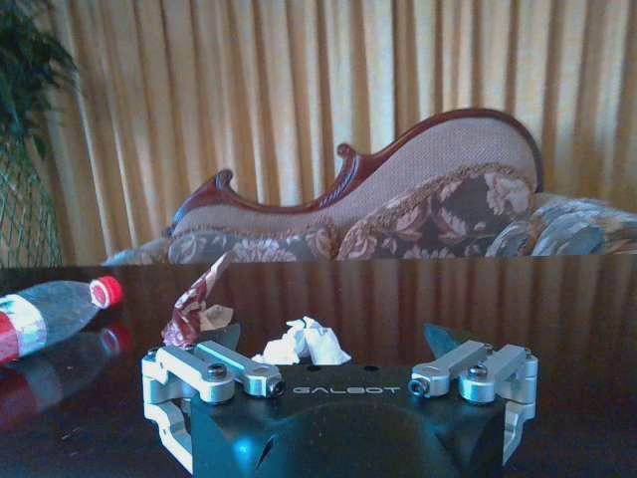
distance from the point at (507, 26) to the bottle at (45, 315): 2.3 metres
the paper ball at (304, 342) depth value: 0.3 metres
the bottle at (45, 315) distance from lens: 0.4 metres
camera range to the point at (338, 60): 2.1 metres
d(the point at (410, 210), the paper ball at (304, 342)): 1.2 metres
closer to camera (the point at (410, 210) vs the point at (103, 104)): the point at (410, 210)
the point at (508, 275) depth (from camera): 0.5 metres
depth order the point at (105, 144) vs the point at (507, 26) - farther: the point at (105, 144)
